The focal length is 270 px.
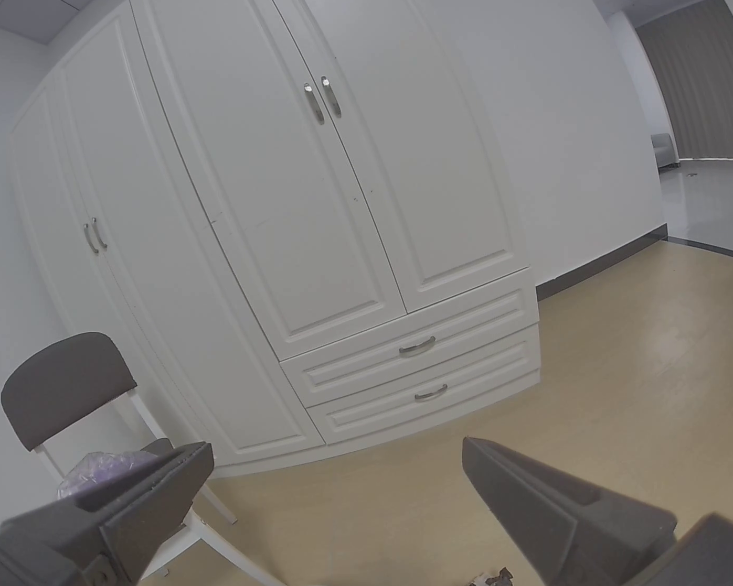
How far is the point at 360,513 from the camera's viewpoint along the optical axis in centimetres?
64.6

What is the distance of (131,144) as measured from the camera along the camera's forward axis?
552mm

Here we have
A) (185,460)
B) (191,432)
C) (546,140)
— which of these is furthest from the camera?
(546,140)

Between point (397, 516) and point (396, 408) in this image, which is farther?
point (396, 408)

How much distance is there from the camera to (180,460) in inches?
2.38

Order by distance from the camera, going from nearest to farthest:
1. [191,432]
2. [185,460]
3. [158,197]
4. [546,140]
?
[185,460] < [158,197] < [191,432] < [546,140]

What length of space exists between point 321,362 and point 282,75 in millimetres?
789

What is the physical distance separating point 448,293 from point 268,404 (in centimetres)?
65.4

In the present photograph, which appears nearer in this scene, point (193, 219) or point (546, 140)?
point (193, 219)

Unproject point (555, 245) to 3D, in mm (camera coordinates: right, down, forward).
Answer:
(1027, -267, 1328)

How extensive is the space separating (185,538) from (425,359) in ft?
2.417

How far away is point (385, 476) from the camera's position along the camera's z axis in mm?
757

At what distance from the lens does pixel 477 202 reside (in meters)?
0.693

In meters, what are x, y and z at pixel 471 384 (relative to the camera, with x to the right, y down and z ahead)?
(0.349, 0.294, 0.838)

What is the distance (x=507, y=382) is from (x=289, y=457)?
82.5 centimetres

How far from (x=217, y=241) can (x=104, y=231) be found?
1.351 feet

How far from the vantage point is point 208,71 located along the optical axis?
53.2 cm

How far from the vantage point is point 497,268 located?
74.1 cm

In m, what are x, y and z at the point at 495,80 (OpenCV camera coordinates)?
(0.651, -1.034, 1.089)

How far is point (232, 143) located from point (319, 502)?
42.74 inches

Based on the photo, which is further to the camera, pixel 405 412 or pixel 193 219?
pixel 405 412

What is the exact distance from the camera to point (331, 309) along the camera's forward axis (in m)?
0.736

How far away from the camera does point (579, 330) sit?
1.041 metres
